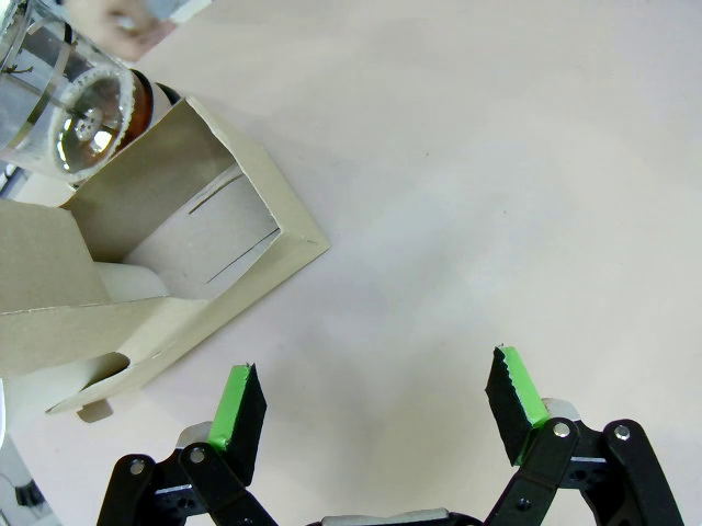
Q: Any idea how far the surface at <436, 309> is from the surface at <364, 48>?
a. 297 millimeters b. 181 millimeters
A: b.
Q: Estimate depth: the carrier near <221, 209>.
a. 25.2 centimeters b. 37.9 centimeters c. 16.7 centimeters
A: a.
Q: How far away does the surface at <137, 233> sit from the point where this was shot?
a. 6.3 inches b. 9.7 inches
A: b.
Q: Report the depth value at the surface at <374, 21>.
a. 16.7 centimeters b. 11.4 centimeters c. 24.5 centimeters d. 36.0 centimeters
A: c.
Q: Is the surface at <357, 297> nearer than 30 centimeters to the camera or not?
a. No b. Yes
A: b.
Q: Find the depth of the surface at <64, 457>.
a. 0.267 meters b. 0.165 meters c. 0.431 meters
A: a.
